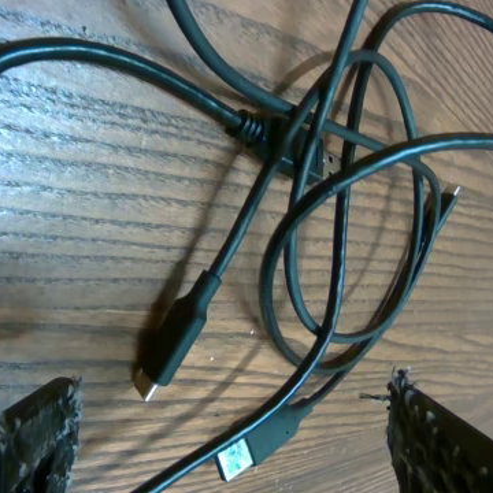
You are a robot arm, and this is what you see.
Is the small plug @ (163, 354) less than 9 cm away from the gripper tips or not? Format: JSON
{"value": true}

